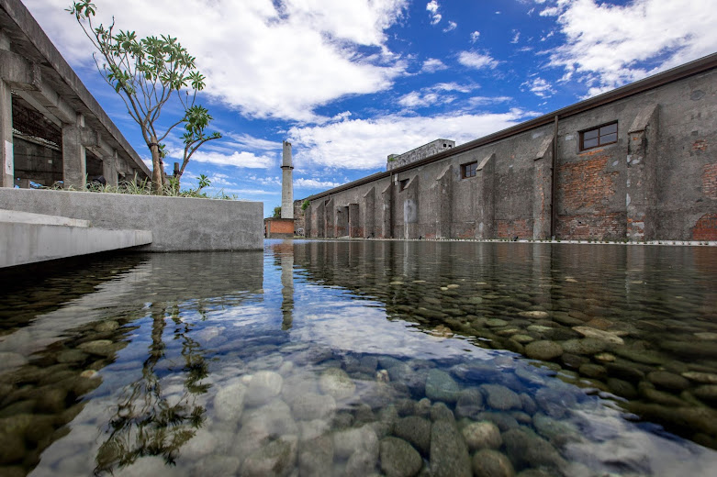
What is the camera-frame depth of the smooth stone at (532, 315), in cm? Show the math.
Opposite edges: (519, 314), (549, 314)
Actual size across the line of sight ≈ 13.2 cm
Apparent size = 549 − 519 = 30 px
Focal length ≈ 330 px
Distance from the camera = focal length × actual size / apparent size = 330 × 13.2 / 30 = 145.2 cm
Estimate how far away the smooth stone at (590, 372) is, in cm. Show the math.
Opposite edges: (578, 369), (606, 374)
Actual size across the line of sight ≈ 7.5 cm
Apparent size = √((606 − 578)² + (374 − 369)²) = 28 px
Distance from the camera = focal length × actual size / apparent size = 330 × 7.5 / 28 = 88.4 cm
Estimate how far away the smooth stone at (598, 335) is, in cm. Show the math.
Opposite edges: (571, 328), (623, 340)
Actual size across the line of sight ≈ 18.4 cm
Apparent size = √((623 − 571)² + (340 − 328)²) = 53 px
Distance from the camera = focal length × actual size / apparent size = 330 × 18.4 / 53 = 114.6 cm
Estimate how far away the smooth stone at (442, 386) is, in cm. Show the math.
Opposite edges: (425, 386), (459, 386)
Actual size across the line of sight ≈ 8.4 cm
Apparent size = 459 − 425 = 34 px
Distance from the camera = focal length × actual size / apparent size = 330 × 8.4 / 34 = 81.5 cm
